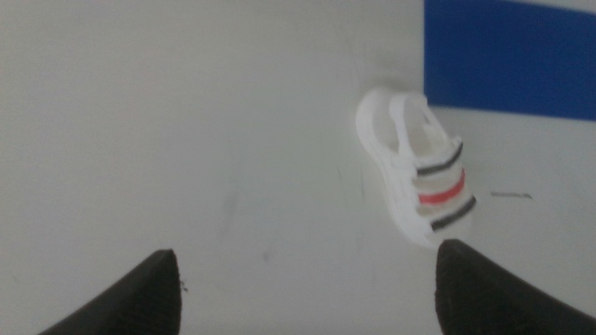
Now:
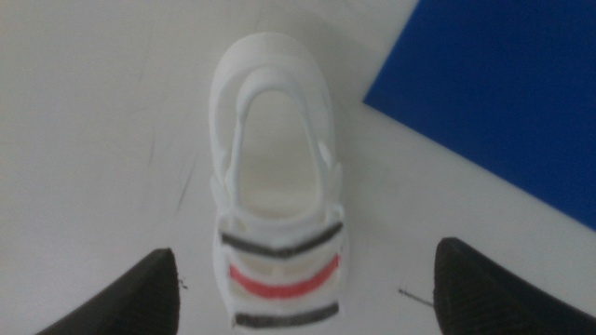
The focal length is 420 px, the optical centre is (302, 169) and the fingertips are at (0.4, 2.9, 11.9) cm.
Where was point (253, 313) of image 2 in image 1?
[439, 218]
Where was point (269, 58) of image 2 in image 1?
[390, 94]
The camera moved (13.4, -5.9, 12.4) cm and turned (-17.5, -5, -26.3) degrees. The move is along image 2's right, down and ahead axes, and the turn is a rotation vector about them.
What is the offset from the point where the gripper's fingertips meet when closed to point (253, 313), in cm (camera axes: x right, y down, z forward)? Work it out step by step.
Match in image 1: (439, 218)
Lens distortion: small
Without the rotation = (439, 218) rotated by (17.5, 5, 26.3) degrees = (470, 158)
Shift in x = 470 - 253 = 217 px
Pixels from centre = 470 - 302 = 168 px
Depth = (focal length * move right - pixels from centre * move ahead) / shift = (420 * 13.4 - 168 * 12.4) / 217 = (5628 - 2083.2) / 217 = 3544.8 / 217 = 16.3 cm
Right of the camera = (x - centre x) * depth / focal length = (253 - 302) * 16.3 / 420 = -1.9 cm
Down from the camera = (y - centre y) * depth / focal length = (313 - 169) * 16.3 / 420 = 5.6 cm
Offset = (right, down, depth) - fingertips = (-1.9, 5.6, 16.3) - (0.4, 2.9, 11.9) = (-2.3, 2.7, 4.4) cm
Would closing now pinch that exact spot? no
